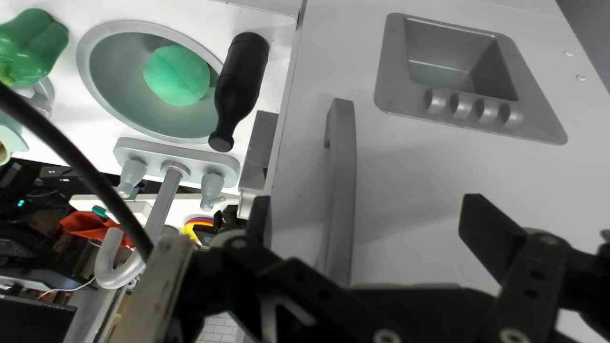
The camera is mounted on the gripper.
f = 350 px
how far away is the grey handle at column 342, row 191 from the camera in this shot
In mm, please.
174 mm
how far away is the point at column 48, row 243 from the camera in this shot
In mm, please.
1632 mm
how far away is the point at column 142, row 290 from the camera in this shot
In mm, please.
92 mm
